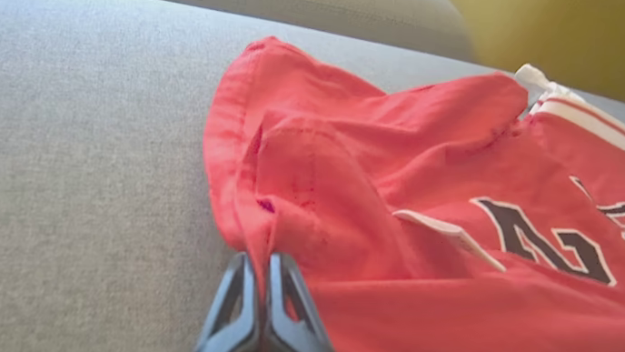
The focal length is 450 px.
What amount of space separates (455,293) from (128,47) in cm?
22.6

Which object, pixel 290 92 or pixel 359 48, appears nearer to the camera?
pixel 290 92

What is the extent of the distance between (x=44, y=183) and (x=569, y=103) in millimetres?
343

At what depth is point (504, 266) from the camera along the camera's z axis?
0.18 metres

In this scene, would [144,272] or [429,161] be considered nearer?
[144,272]

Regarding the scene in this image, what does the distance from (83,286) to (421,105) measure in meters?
0.19

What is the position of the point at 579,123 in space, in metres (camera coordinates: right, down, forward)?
(0.188, -0.037, 0.339)

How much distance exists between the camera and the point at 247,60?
0.25 meters

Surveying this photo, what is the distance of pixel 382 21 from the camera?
25.93 inches

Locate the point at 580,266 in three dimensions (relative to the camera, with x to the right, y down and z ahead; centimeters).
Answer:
(12.7, 4.3, 22.5)

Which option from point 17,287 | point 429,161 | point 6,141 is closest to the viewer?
point 17,287

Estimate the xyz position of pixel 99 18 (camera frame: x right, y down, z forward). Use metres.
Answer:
(-0.140, -0.104, 0.281)

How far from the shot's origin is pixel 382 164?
0.22 m

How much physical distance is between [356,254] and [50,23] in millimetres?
237

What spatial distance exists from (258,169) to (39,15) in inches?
8.09

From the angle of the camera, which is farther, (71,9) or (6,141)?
(71,9)

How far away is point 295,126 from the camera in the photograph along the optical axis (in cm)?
16.9

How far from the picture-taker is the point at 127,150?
7.61 inches

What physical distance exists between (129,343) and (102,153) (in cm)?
8.9

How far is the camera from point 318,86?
0.26 meters

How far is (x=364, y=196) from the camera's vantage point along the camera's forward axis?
0.524 feet

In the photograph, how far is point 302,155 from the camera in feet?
0.53

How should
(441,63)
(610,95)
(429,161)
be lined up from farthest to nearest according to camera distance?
(610,95) > (441,63) > (429,161)
